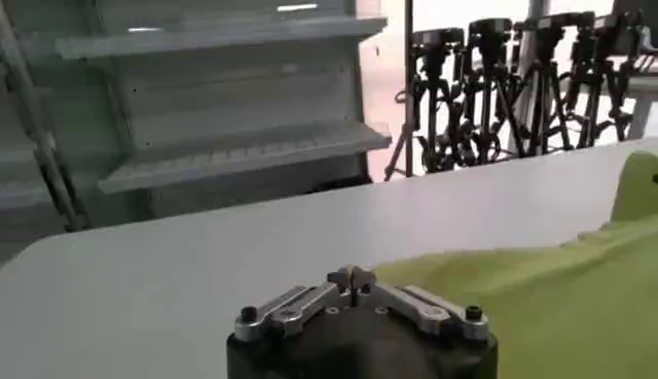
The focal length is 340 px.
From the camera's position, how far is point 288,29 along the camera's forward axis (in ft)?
3.08

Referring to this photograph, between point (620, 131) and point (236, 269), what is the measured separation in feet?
5.55

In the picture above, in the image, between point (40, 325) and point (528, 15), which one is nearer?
point (40, 325)

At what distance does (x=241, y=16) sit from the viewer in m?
1.24

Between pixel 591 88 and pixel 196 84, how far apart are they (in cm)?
163.2

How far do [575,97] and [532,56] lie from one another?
250 millimetres

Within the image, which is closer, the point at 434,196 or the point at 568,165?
the point at 434,196

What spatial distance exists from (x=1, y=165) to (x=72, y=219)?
1.836 feet

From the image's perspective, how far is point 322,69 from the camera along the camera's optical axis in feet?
4.42

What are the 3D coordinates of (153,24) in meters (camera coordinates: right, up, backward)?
(-0.617, 0.593, -1.178)

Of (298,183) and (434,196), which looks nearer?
(434,196)

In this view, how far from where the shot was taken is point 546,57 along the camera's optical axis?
1381mm

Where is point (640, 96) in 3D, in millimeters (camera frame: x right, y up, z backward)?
(1284, 403, -1398)

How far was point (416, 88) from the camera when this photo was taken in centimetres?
132.6

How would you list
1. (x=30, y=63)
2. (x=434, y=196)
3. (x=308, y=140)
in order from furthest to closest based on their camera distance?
(x=308, y=140) > (x=30, y=63) > (x=434, y=196)

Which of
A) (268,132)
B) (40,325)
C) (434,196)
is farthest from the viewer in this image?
(268,132)

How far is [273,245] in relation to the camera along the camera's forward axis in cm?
42.9

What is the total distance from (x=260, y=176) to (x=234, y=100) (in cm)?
31.1

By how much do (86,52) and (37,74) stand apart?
0.13 meters

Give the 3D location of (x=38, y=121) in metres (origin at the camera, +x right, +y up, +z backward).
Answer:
(-0.680, 0.169, -0.785)

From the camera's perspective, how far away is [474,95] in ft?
4.20

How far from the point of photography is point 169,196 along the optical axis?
132.1 cm

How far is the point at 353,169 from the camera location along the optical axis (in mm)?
1486
